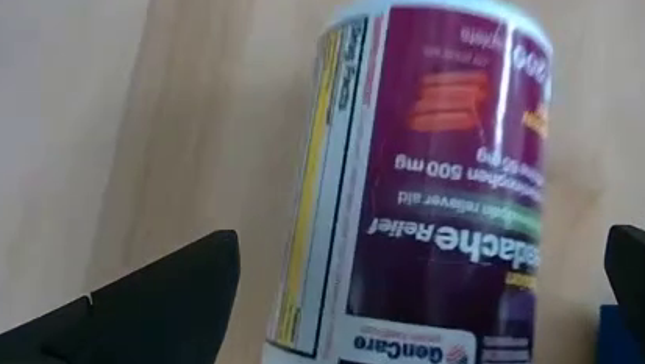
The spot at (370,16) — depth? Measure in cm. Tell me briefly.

The depth is 10.6 centimetres.

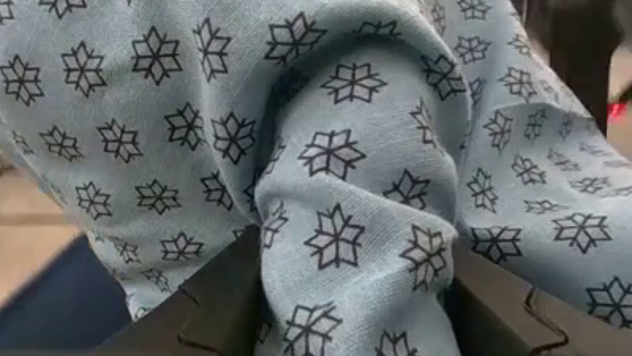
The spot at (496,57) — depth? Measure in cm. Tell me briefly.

The depth is 12.6 centimetres.

